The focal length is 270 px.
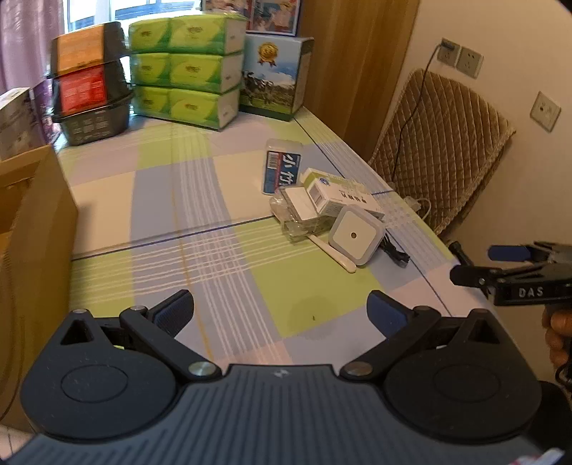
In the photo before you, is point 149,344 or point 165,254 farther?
point 165,254

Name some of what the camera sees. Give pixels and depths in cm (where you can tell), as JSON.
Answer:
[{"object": "white stick", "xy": [333, 252], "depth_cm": 35.1}, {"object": "clear plastic box", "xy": [296, 216]}, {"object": "blue-green carton", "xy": [275, 75], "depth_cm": 53.5}, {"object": "white-green medicine box", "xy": [340, 195], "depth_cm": 35.9}, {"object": "black basket", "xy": [93, 118], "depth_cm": 42.8}, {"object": "white square night-light", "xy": [356, 234], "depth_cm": 33.5}]

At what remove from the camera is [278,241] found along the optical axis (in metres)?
0.36

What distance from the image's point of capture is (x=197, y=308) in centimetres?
27.6

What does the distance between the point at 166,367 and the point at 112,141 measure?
0.59 meters

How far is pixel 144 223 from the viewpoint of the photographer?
345 mm

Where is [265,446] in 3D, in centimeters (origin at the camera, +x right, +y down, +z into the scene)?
(-0.3, 4.0, 3.7)

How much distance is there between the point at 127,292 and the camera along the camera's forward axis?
10.69 inches

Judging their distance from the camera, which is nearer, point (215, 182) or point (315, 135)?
point (215, 182)

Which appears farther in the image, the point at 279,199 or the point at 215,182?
the point at 215,182

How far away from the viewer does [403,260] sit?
0.35 m

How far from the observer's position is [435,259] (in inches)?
14.65

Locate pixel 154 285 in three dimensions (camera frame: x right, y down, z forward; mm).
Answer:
(-151, 68, 285)

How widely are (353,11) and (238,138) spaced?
22.43 inches

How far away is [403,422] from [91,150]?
0.64 meters

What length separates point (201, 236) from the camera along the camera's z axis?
34.6cm

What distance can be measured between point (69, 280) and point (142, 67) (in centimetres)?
48.3

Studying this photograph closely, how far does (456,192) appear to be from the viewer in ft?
2.33
